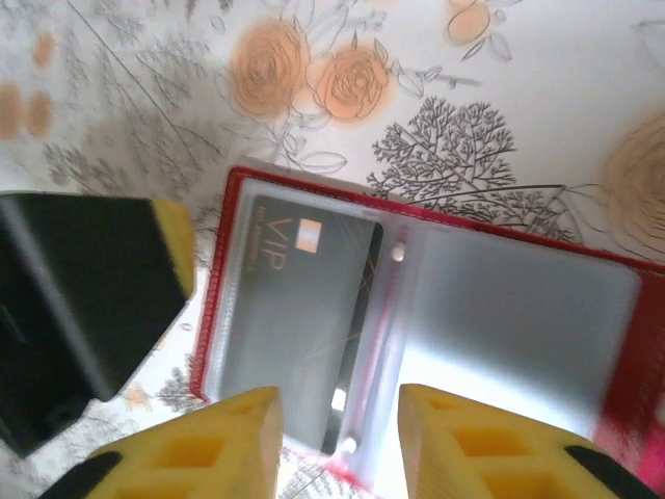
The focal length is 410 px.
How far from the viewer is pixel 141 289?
118mm

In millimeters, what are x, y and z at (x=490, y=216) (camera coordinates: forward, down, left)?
(126, -10, -48)

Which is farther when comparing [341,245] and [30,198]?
[341,245]

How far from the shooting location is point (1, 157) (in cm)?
27.3

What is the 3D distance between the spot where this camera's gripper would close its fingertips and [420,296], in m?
0.052

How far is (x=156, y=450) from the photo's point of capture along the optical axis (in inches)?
2.53

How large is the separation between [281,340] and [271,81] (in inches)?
4.14

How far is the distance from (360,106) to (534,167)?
0.207 ft

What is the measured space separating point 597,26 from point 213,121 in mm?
145

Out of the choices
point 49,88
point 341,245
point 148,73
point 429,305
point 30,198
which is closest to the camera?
point 30,198

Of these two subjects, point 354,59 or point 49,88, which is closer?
point 354,59

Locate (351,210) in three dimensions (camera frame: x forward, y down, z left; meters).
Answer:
(0.149, -0.014, -0.006)

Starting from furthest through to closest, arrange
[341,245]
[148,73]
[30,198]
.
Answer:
1. [148,73]
2. [341,245]
3. [30,198]

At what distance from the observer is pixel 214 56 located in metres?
0.179

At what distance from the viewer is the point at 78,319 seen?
10.3cm

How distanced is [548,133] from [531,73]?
0.019 m

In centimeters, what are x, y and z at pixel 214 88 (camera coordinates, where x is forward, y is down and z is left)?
(18.0, -7.1, 5.4)

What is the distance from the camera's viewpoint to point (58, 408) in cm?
10.6

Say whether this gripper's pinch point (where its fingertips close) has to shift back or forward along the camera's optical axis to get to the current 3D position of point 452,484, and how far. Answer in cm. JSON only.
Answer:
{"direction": "back", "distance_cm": 3.8}

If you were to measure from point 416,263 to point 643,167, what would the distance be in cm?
6.8

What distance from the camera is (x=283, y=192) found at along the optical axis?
163mm

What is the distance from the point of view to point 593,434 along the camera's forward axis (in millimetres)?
110

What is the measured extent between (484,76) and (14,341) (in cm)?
14.9

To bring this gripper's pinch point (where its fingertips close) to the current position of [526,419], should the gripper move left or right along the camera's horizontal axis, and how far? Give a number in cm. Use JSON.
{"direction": "right", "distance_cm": 3.3}

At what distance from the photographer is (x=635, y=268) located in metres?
0.108

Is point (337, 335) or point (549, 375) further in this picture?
point (337, 335)

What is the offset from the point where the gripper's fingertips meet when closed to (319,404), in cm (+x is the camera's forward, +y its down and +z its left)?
(6.4, 2.5, 0.7)
